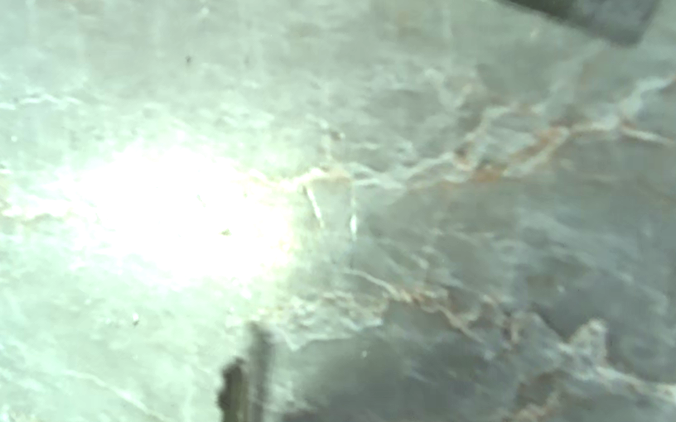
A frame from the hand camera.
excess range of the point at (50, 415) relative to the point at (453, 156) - 0.032 m
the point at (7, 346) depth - 0.107 m
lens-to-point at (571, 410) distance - 0.087 m
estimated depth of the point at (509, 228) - 0.080 m
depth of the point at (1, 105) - 0.089 m
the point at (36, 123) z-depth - 0.089 m
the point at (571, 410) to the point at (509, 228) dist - 0.028 m
